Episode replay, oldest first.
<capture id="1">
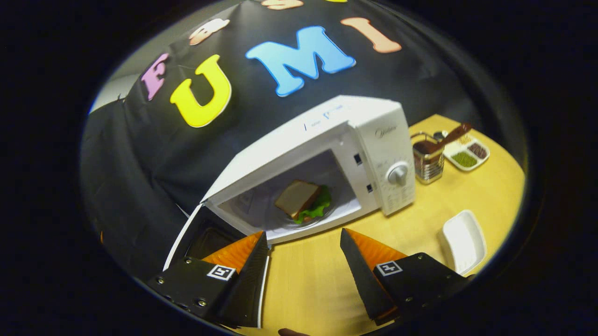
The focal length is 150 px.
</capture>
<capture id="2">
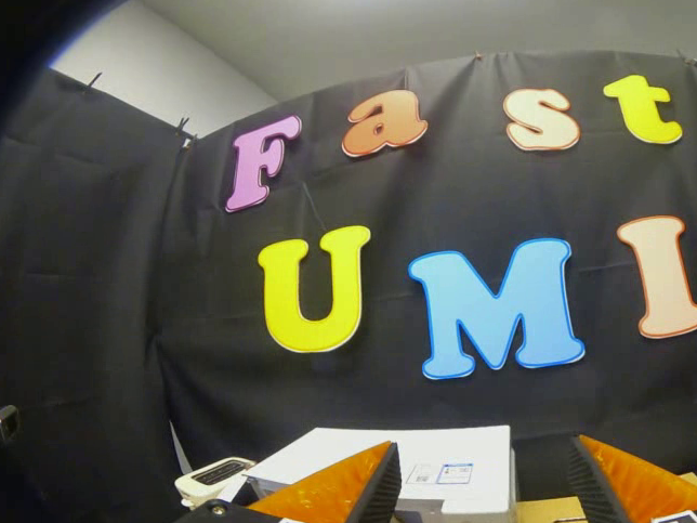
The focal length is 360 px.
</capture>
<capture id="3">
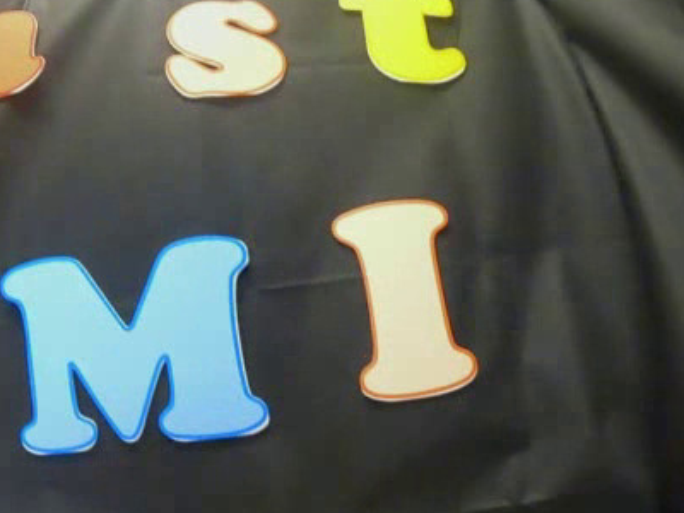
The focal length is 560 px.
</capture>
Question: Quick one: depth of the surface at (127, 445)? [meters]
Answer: 0.642 meters

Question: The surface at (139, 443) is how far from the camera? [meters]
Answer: 0.646 meters

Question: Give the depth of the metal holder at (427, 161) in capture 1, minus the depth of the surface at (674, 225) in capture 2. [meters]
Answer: -0.264 meters

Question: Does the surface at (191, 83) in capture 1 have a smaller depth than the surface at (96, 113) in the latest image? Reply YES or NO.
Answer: YES

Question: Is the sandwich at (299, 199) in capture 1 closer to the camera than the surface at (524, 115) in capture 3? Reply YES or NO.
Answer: YES

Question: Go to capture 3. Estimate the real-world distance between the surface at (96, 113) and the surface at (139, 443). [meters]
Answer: 0.556 meters

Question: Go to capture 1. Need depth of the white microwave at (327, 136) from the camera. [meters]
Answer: 0.199 meters

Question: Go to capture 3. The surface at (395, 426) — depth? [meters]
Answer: 0.711 meters

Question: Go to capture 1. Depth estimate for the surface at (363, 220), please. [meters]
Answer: 0.320 meters

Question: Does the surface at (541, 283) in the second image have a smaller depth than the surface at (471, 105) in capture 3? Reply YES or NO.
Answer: YES

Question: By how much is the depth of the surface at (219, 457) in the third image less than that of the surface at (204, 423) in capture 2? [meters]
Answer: 0.195 meters

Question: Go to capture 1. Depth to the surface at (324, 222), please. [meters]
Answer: 0.329 meters

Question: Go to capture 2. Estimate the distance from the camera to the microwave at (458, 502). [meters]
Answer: 0.292 meters

